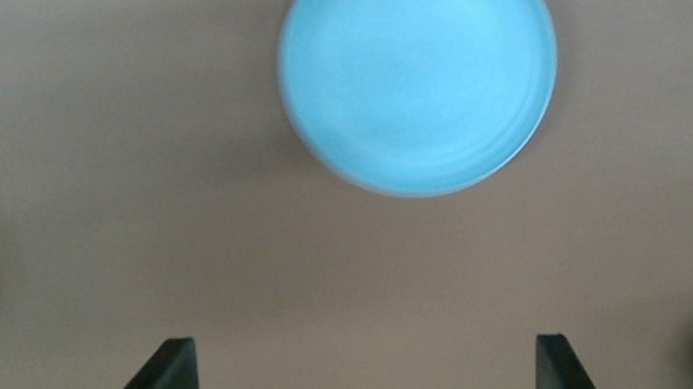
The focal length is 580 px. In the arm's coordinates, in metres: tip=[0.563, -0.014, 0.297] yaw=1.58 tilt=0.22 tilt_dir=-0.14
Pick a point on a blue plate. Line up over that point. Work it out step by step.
Blue plate: at (418, 61)
Going straight down, the gripper lands at: (400, 83)
Gap right in the picture ≈ 0.014 m
Gap up in the picture ≈ 0.018 m
Picture right, in the arm's axes = (cos(yaw), sin(yaw)) = (cos(1.58), sin(1.58)) = (-0.009, 1.000)
Picture up, in the arm's axes = (-sin(yaw), cos(yaw)) = (-1.000, -0.009)
Move = gap right × picture right + gap up × picture up = 0.014 × (-0.009, 1.000) + 0.018 × (-1.000, -0.009) = (-0.018, 0.014) m
Target = tip + move = (0.563, -0.014) + (-0.018, 0.014) = (0.545, 0.000) m
Distance to move = √((-0.018)² + 0.014²) = 0.023 m
Lined up already (within 0.02 m)? 0.023 ≥ 0.02, so no
